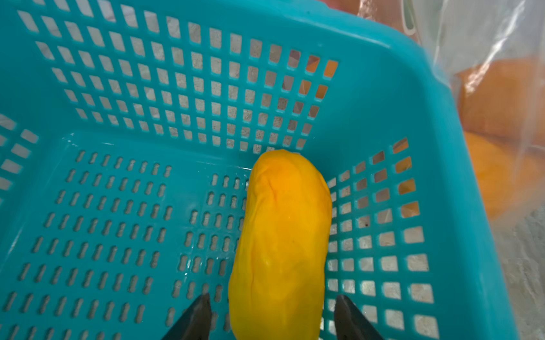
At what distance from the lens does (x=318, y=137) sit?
0.16 m

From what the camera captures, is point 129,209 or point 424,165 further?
point 129,209

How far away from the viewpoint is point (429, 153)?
94 millimetres

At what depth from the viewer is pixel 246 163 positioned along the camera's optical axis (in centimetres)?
18.2

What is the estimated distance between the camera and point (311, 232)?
0.12 metres

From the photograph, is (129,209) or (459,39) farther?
(129,209)

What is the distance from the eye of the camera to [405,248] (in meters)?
0.09

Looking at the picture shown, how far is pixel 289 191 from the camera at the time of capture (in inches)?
4.87

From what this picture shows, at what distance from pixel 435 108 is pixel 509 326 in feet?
0.26

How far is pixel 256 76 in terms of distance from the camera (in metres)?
0.13

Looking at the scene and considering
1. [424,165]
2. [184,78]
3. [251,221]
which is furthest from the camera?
[184,78]

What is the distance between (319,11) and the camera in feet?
0.36

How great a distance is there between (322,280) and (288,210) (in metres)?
0.04

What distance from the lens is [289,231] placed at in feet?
0.37

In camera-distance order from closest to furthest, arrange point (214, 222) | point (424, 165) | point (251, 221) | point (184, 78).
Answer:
point (424, 165), point (251, 221), point (184, 78), point (214, 222)

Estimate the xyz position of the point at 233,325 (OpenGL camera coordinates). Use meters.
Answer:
(-0.020, -0.075, -0.108)

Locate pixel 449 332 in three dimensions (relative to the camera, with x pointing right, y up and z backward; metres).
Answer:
(0.061, -0.052, -0.071)

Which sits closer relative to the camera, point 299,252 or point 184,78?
point 299,252

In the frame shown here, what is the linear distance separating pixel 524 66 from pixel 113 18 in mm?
212

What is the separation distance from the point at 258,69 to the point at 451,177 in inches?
4.28

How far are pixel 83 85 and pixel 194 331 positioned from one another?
164 millimetres

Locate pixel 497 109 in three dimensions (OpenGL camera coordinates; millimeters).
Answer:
(126, 31, -122)

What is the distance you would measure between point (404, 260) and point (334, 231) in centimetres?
5.5
